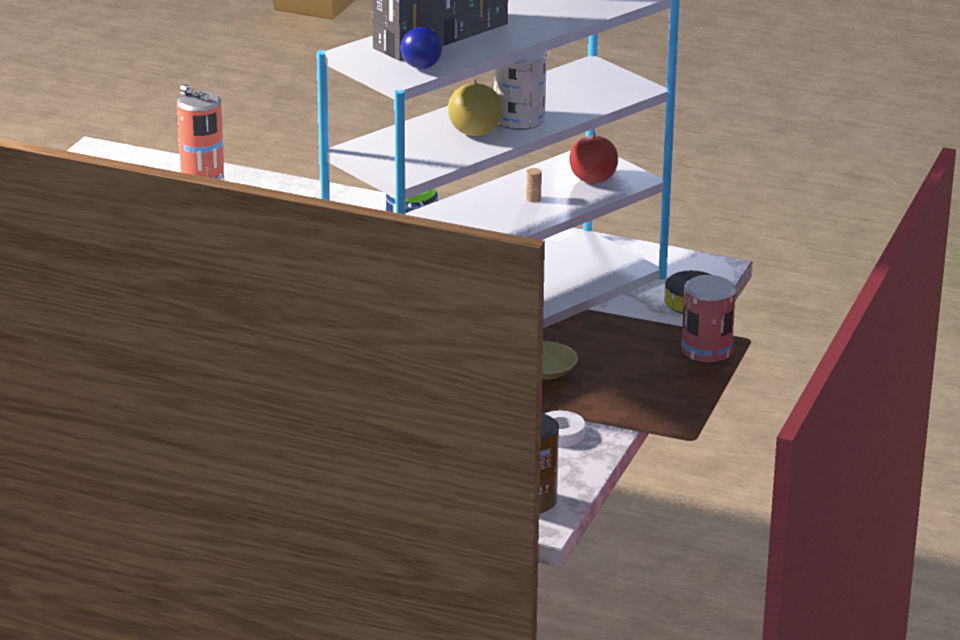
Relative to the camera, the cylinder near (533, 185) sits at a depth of 401 centimeters.
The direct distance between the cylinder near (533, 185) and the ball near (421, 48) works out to 41 centimeters.
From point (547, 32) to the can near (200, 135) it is 57 centimeters.
